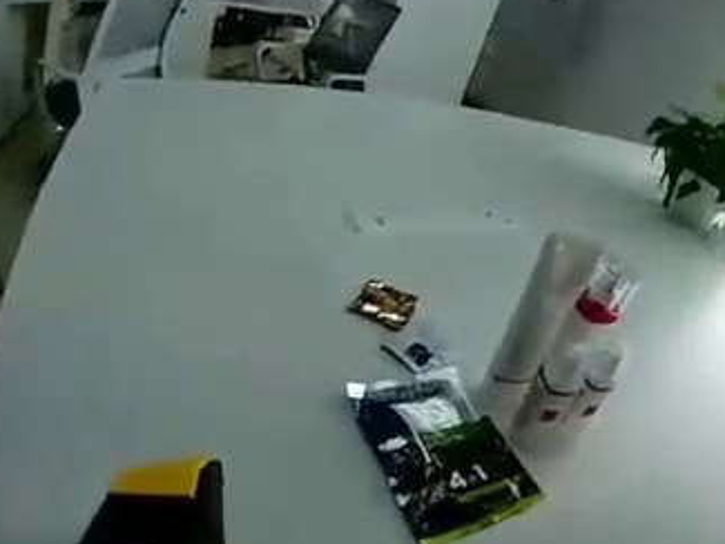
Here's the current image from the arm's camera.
<question>Looking at this photo, what's the depth of the point at (x=685, y=16)?</question>
<answer>roughly 79.5 in</answer>
<question>Which is the closer of the two, the point at (x=128, y=455) or the point at (x=375, y=438)?</question>
<answer>the point at (x=128, y=455)</answer>
<question>Which of the point at (x=282, y=522) and the point at (x=482, y=469) is at the front, depth-wise?</question>
<answer>the point at (x=282, y=522)</answer>
<question>From where this photo was taken, how far away is the point at (x=375, y=221)?</question>
<answer>roughly 25.4 in</answer>
<question>Please tell me the depth of the point at (x=688, y=10) as seen from the camera.</question>
<answer>roughly 78.4 in</answer>
<question>Say how far the point at (x=688, y=10) is from the point at (x=685, y=16).</question>
<answer>roughly 1.9 in</answer>
